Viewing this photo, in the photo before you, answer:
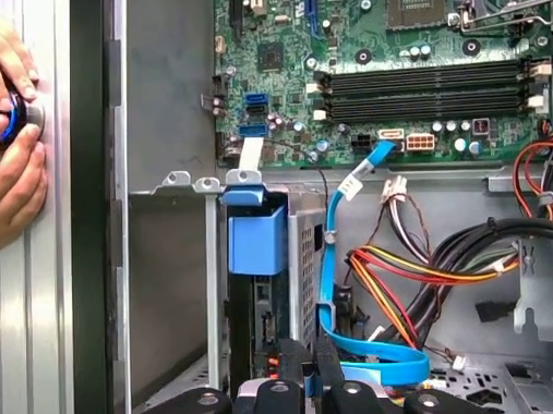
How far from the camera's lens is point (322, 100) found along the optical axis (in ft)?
1.015

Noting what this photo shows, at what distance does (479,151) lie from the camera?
295 millimetres

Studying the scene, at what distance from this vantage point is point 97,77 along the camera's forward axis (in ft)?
0.661

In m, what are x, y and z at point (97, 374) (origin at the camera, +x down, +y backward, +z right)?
(0.079, -0.205, -0.085)

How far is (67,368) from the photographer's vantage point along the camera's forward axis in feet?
1.394

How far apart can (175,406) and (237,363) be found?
10.8cm

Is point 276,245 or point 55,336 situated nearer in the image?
point 276,245

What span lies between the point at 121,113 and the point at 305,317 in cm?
13.8

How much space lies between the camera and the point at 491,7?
0.964 ft

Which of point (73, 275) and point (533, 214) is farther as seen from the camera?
point (533, 214)

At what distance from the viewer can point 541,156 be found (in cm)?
28.9

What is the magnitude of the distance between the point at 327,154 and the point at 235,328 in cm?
16.8

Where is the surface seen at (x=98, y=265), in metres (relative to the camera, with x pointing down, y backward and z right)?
(0.027, -0.204, -0.084)

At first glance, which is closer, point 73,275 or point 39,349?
point 73,275

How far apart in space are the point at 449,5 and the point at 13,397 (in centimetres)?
53.3

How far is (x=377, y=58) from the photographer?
1.046 ft

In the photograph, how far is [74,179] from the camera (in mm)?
206
